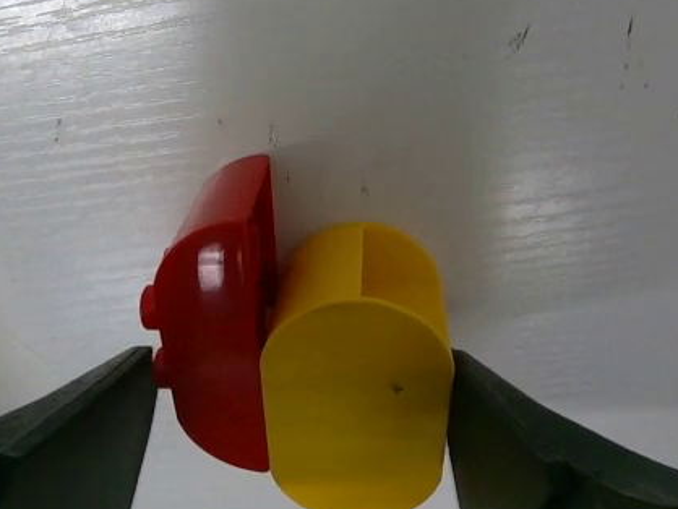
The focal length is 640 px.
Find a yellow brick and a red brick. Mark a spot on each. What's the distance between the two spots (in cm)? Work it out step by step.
Yellow brick: pixel (359, 368), depth ≈ 12.2 cm
Red brick: pixel (213, 316), depth ≈ 12.1 cm
Gap in the image plane ≈ 2.9 cm
Depth gap = 12.2 − 12.1 = 0.1 cm
Total distance = √(gap in the image plane² + depth gap²) = √(2.9² + 0.1²) = 2.9 cm
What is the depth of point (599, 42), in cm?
11.9
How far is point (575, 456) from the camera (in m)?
0.084
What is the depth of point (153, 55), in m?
0.126
